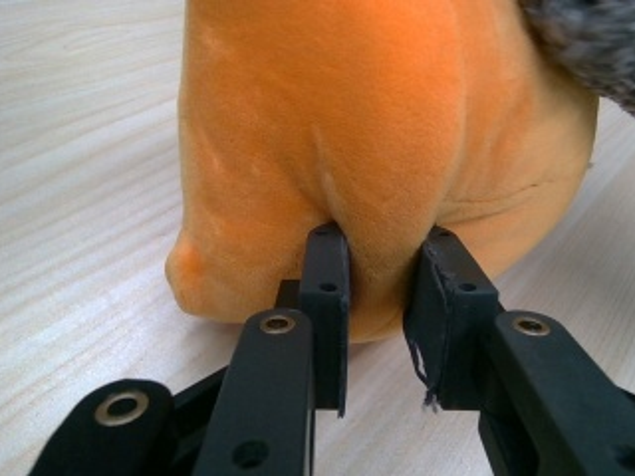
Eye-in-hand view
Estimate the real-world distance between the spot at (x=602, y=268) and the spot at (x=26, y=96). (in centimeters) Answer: ~27.2 centimeters
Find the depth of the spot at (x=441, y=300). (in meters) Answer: ~0.076 meters
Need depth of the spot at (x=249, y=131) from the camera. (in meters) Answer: ~0.087 meters
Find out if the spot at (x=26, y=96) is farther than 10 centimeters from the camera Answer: yes
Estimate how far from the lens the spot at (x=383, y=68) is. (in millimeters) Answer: ~81 millimeters
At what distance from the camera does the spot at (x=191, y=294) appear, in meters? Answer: ~0.113 meters
